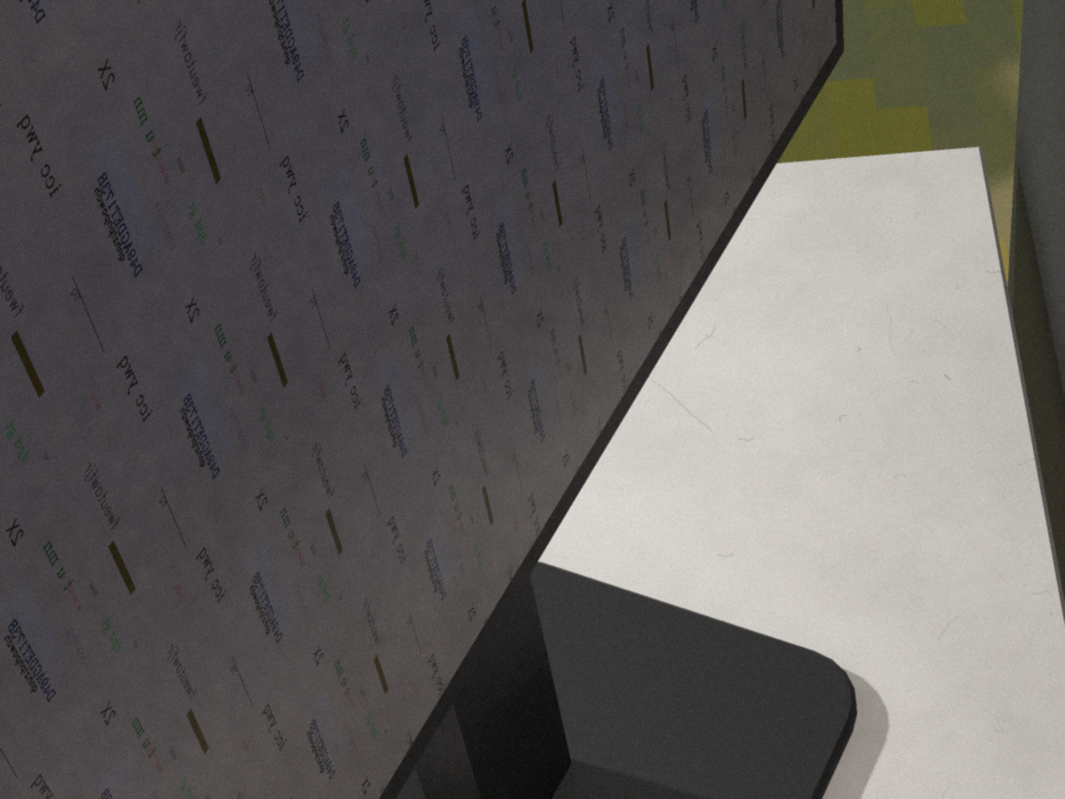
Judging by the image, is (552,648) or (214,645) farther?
(552,648)

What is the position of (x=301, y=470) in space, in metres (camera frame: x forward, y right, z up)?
(0.507, -0.057, -0.017)

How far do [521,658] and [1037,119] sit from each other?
382 mm

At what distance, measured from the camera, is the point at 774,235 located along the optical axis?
3.162 feet

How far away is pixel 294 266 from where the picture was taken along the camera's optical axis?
47.8 centimetres

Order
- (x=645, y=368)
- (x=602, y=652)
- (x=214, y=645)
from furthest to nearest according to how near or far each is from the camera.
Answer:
(x=602, y=652) → (x=645, y=368) → (x=214, y=645)

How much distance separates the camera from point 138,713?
46.8 cm

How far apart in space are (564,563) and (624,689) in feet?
0.249

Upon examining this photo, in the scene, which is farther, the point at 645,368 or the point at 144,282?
the point at 645,368

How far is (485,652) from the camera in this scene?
670 mm

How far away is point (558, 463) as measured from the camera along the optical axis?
0.657 metres

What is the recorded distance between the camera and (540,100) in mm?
574

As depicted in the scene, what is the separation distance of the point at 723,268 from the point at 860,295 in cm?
6.6

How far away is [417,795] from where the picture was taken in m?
0.773

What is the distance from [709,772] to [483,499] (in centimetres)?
20.4

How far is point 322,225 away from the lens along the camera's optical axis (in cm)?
48.5

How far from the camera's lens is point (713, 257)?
29.13 inches

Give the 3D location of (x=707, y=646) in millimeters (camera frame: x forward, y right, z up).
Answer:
(801, 69, -97)

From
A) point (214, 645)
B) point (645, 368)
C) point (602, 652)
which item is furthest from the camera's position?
point (602, 652)

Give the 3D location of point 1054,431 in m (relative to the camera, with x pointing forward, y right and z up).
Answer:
(0.931, 0.237, -0.015)

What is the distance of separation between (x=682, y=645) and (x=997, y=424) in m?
0.176

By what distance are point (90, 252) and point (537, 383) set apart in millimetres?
237

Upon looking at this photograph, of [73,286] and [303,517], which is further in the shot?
[303,517]
